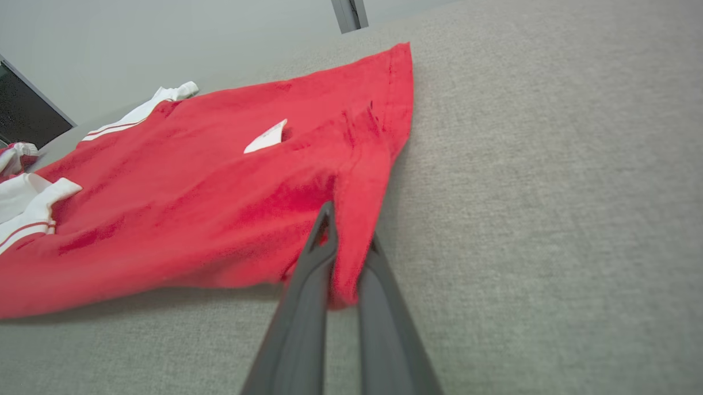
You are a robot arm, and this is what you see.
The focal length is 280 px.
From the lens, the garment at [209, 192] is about 17.7 cm away.
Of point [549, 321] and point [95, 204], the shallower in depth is point [549, 321].
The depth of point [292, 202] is 14.4 cm.
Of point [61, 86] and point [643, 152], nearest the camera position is point [643, 152].
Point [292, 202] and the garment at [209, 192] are 6.9 cm apart.
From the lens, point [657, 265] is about 9.9 cm away.
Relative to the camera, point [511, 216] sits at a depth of 12.5 cm.
